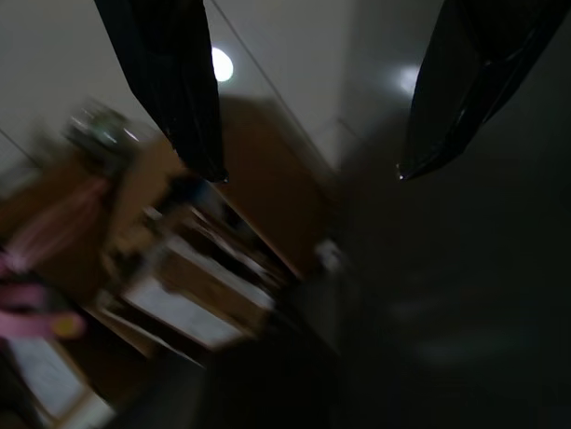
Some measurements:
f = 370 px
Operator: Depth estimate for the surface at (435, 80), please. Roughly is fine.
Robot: 4in.
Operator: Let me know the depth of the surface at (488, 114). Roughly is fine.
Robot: 3in.
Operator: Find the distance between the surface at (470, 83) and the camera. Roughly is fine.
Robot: 3in.
